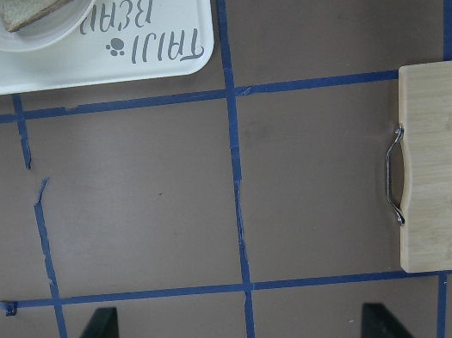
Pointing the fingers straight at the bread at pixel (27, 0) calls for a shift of 201 millimetres to the left and 205 millimetres up.
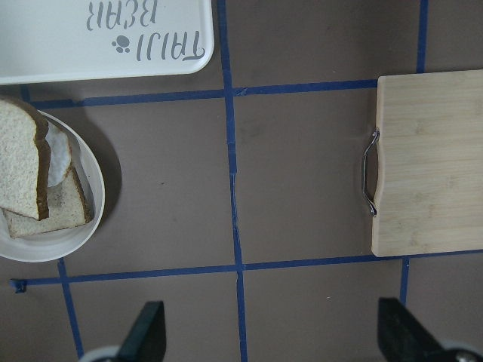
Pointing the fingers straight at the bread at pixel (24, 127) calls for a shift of 250 millimetres to the left and 91 millimetres up.
